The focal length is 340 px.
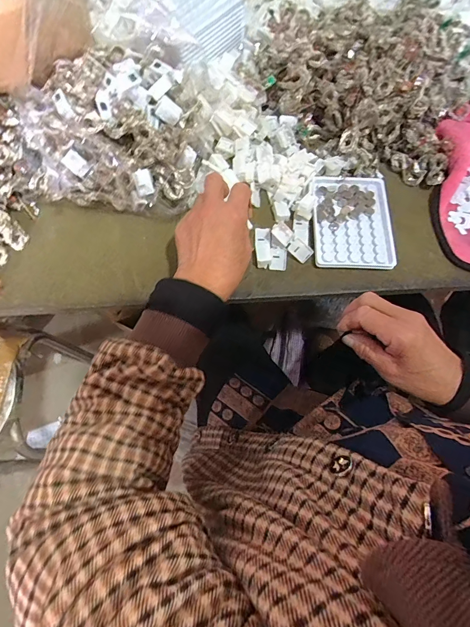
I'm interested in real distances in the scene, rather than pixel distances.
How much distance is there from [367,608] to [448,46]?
64.9 centimetres

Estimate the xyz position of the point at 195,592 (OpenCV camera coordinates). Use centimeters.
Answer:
(-2.0, 14.0, 17.0)

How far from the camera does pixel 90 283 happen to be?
39.6cm

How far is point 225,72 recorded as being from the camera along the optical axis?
45.1 centimetres

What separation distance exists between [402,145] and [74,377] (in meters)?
1.043

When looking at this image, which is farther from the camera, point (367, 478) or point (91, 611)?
point (367, 478)

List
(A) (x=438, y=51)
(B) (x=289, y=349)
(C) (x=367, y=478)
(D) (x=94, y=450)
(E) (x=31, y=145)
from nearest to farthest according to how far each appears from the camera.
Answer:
(C) (x=367, y=478) → (D) (x=94, y=450) → (E) (x=31, y=145) → (A) (x=438, y=51) → (B) (x=289, y=349)

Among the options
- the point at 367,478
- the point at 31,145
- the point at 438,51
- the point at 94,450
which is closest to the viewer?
the point at 367,478

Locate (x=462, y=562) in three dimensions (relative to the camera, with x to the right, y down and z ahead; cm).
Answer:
(8.4, 9.2, 12.5)

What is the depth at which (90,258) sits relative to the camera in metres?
0.406

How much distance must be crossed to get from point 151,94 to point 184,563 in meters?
0.444

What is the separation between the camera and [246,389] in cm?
49.7

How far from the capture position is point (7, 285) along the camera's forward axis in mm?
396

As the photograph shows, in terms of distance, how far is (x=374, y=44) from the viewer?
45.0 centimetres

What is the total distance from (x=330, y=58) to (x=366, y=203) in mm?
209

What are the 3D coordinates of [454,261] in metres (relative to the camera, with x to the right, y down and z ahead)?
(0.269, -0.064, 0.414)

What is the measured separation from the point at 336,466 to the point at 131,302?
0.275 metres

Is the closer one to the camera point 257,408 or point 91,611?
point 91,611

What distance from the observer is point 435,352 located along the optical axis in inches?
12.73

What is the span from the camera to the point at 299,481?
9.43 inches

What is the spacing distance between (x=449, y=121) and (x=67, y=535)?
1.998 ft

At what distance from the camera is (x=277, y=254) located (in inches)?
16.08
